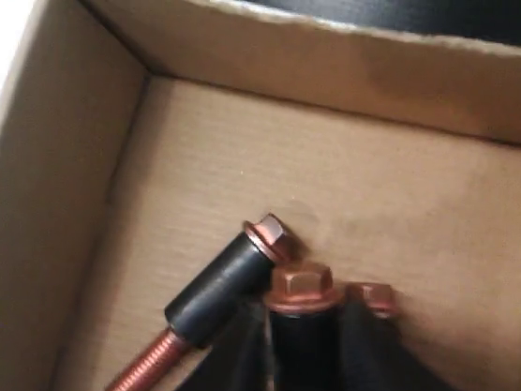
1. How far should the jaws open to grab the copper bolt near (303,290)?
Around 1.5 cm
